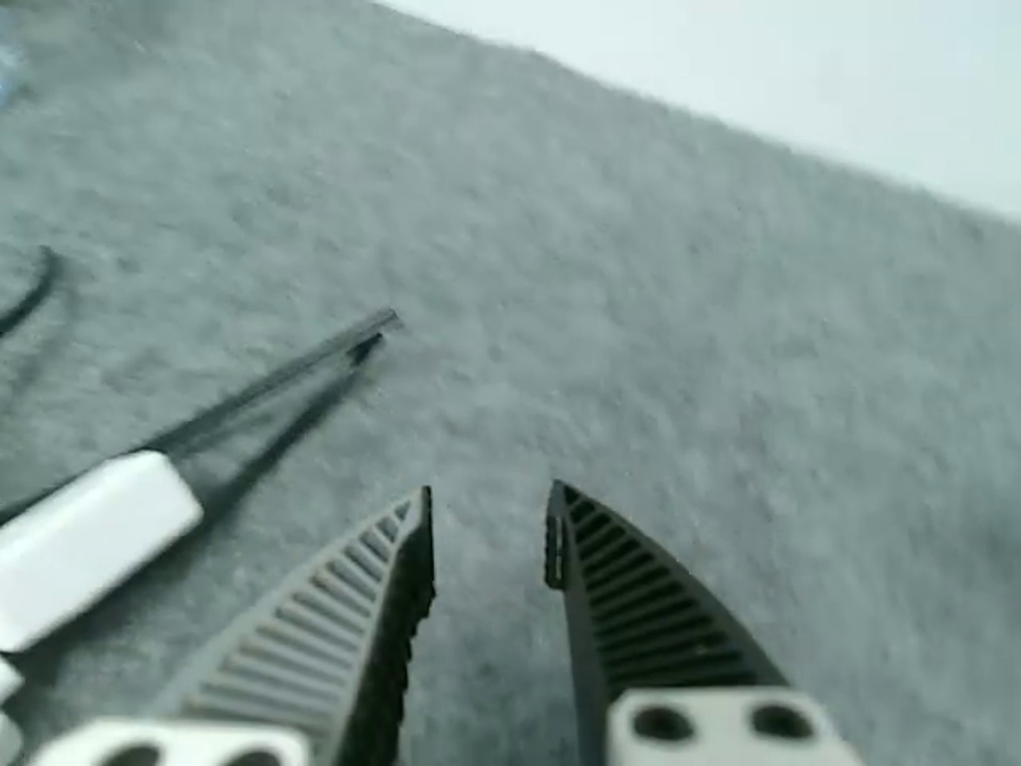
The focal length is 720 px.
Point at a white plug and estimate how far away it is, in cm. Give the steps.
Location: (101, 527)
Opposite edges: (48, 496), (109, 592)
Apparent size = sqrt((109 - 48)**2 + (592 - 496)**2) = 114 px
True size ~ 2.3 cm
Distance = focal length * true size / apparent size = 720 * 2.3 / 114 = 14.5 cm
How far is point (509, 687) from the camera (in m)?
0.168
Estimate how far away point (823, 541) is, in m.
0.213
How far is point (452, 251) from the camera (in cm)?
24.1
